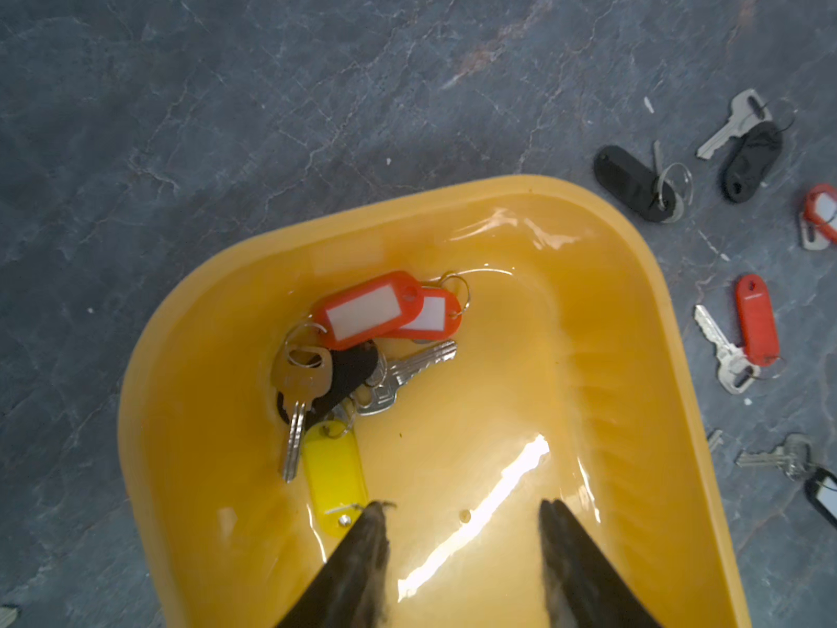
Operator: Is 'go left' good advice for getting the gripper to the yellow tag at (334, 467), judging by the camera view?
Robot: Yes.
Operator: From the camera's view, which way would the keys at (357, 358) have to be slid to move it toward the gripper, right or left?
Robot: Right.
